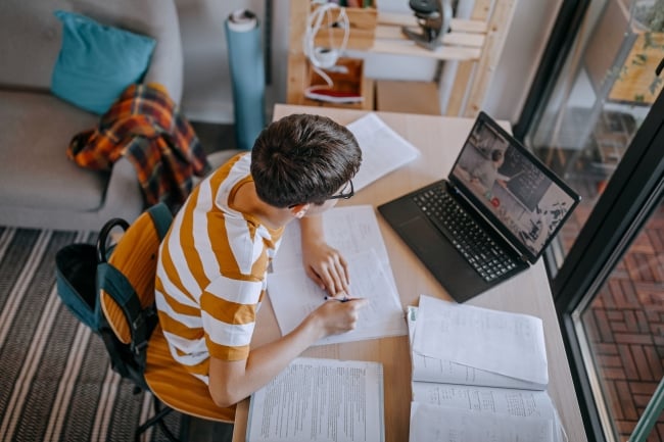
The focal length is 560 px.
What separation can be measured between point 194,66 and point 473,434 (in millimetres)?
2064

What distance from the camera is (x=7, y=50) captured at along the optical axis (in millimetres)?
2117

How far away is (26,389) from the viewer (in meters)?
1.84

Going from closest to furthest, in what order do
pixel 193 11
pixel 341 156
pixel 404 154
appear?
pixel 341 156 < pixel 404 154 < pixel 193 11

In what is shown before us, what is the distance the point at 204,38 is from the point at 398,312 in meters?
1.71

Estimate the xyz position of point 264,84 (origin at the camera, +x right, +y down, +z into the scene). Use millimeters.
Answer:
(-289, -582, 2371)

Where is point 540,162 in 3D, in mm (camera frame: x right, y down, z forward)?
(464, -129, 1240)

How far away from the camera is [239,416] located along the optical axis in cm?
109

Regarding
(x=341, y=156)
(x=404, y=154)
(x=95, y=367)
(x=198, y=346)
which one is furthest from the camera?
(x=95, y=367)

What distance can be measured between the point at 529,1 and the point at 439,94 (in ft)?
1.71

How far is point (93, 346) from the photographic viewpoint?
1.93 m

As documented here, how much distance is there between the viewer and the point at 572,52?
2283 millimetres

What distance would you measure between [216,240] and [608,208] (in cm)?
120

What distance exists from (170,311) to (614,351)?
142 centimetres

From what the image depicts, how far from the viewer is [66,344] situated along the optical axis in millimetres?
1938

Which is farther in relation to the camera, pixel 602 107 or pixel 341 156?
pixel 602 107

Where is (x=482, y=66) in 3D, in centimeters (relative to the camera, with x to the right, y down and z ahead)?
(55, -57, 205)

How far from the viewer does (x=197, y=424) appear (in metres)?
1.79

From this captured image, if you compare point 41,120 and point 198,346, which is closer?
point 198,346

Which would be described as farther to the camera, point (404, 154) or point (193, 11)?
point (193, 11)

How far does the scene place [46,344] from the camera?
194 cm

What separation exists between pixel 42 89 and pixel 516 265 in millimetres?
1935

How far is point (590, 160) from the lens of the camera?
7.20 feet
